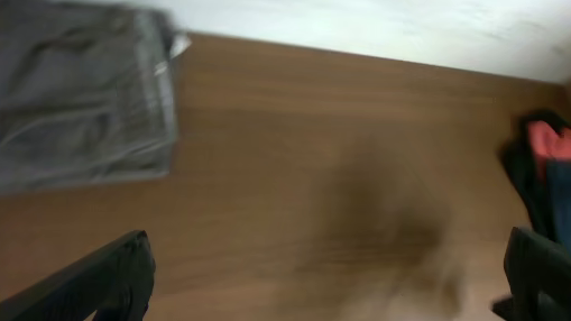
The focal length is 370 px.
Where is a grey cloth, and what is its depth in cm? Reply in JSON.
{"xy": [75, 120], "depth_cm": 48.0}
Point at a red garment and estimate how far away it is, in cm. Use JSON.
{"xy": [569, 147], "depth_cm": 87.5}
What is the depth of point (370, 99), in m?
0.760
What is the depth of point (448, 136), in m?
0.808
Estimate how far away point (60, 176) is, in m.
0.463
